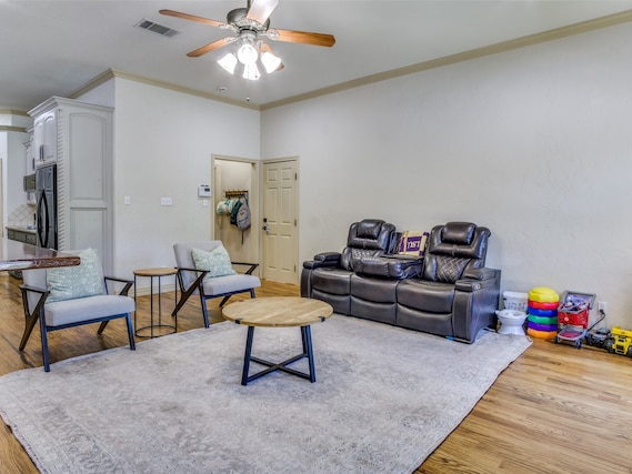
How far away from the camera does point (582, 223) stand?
153 inches

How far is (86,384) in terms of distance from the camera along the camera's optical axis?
2.74 meters

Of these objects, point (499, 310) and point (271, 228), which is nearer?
point (499, 310)

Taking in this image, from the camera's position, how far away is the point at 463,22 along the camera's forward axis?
150 inches

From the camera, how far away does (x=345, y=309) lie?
4540 millimetres

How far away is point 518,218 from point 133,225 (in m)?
4.72

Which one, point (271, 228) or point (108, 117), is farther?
point (271, 228)

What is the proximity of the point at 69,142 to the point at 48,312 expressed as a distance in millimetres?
2920

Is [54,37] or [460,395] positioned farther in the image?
[54,37]

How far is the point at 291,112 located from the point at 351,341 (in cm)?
408

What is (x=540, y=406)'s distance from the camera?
2.53 metres

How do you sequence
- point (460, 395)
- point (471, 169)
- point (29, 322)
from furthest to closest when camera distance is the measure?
point (471, 169) → point (29, 322) → point (460, 395)

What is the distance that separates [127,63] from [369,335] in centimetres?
430

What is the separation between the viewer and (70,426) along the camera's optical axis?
7.27 ft

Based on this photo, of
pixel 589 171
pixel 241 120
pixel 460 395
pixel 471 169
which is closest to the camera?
pixel 460 395

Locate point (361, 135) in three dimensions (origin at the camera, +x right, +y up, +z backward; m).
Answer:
(0.63, 1.39, -5.59)

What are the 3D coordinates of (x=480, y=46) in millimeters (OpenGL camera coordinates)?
(1764, 2048, -4334)

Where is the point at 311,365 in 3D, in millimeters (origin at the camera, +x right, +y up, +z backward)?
(-30, -883, -2784)

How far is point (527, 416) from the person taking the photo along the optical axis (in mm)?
2406

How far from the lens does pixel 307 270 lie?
494 centimetres

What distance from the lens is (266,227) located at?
6966 millimetres

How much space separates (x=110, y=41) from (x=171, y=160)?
1769mm

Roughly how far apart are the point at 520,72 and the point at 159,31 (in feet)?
12.2
